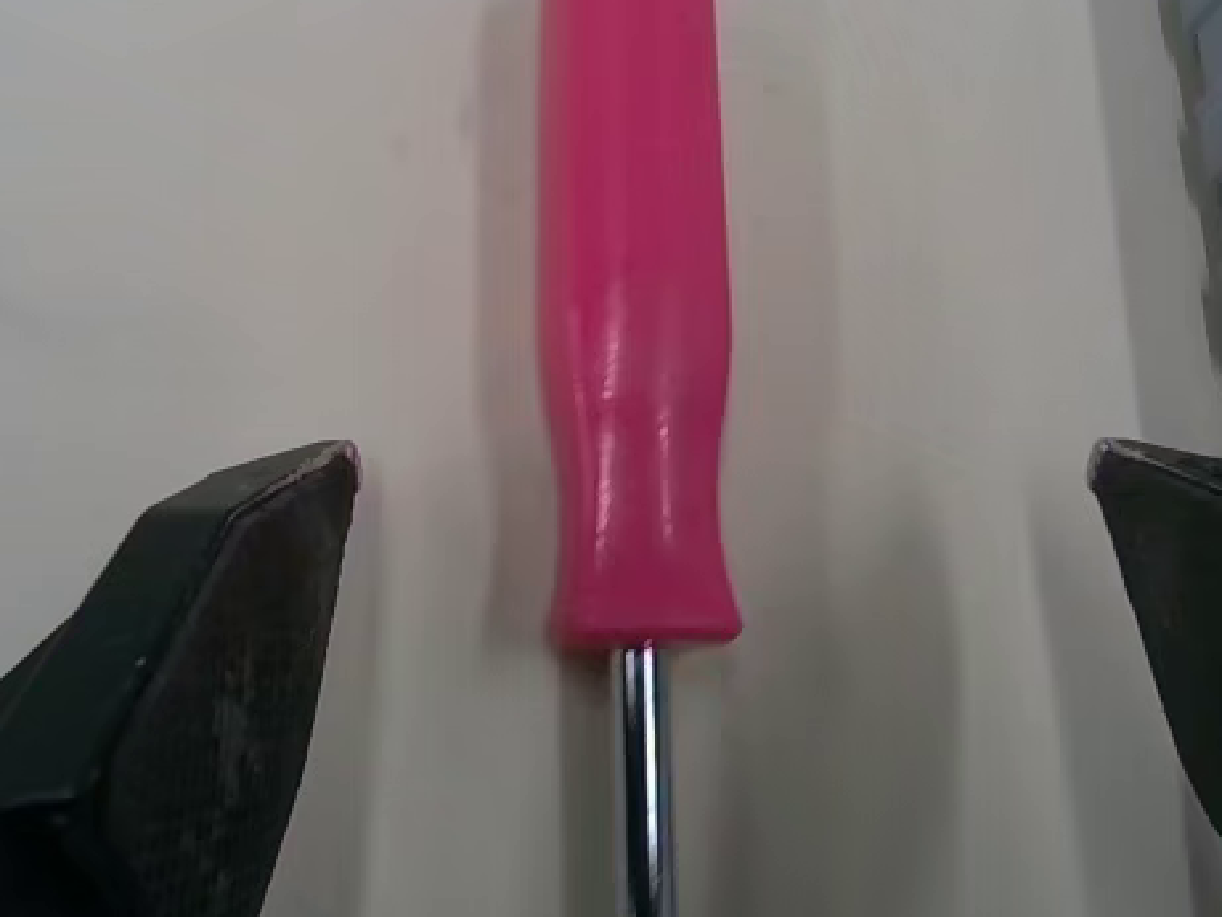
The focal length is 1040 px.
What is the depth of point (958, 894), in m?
0.10
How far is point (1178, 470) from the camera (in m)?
0.09
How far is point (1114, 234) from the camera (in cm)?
13.6
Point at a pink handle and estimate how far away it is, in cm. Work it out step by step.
Pixel: (632, 176)
Opposite edges: (542, 273), (727, 268)
Apparent span = sqrt((727 - 542)**2 + (273 - 268)**2) = 185 px
Real span ~ 1.9 cm
Distance = focal length * real span / apparent span = 1040 * 1.9 / 185 = 10.7 cm
